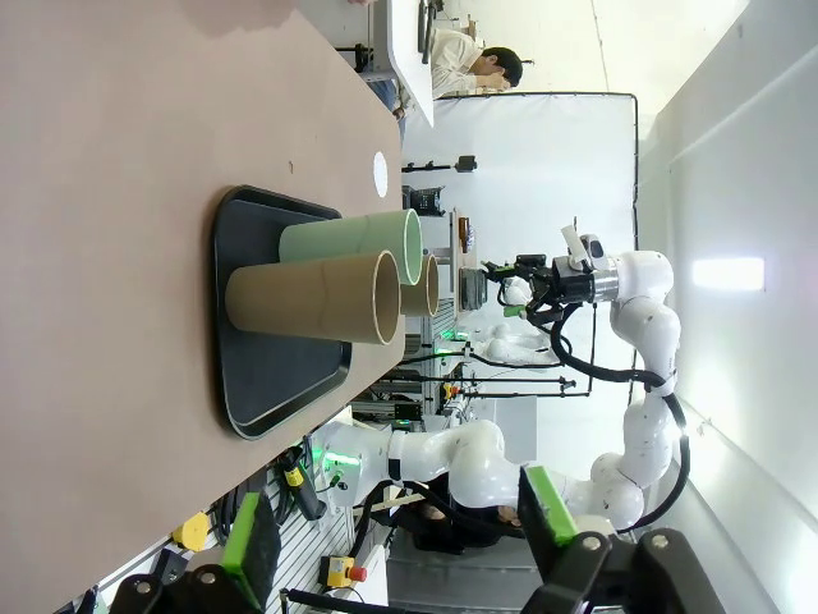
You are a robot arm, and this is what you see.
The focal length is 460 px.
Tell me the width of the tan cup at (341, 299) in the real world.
approximately 2.6 in
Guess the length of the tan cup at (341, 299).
approximately 6.6 in
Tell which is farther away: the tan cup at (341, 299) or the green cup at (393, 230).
the green cup
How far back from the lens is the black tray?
approximately 19.8 in
